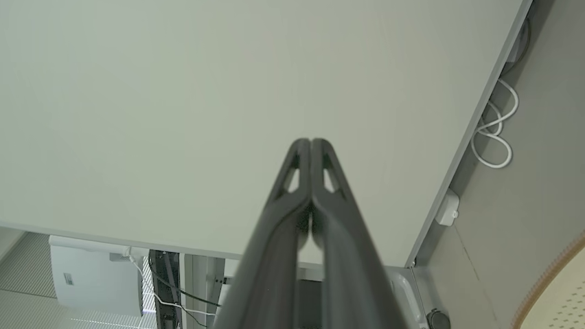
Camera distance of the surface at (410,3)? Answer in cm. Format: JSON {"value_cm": 60.9}
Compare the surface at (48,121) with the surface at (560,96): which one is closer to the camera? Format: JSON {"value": "surface at (560,96)"}
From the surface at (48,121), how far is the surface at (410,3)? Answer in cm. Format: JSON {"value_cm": 83.1}
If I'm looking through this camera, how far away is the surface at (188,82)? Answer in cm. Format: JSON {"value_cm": 71.8}
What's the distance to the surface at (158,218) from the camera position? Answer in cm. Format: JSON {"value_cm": 94.0}
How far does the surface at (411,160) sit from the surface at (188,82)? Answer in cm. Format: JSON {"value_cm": 55.1}
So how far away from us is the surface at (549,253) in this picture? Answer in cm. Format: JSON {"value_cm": 58.8}
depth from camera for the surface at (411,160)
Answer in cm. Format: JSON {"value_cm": 81.4}
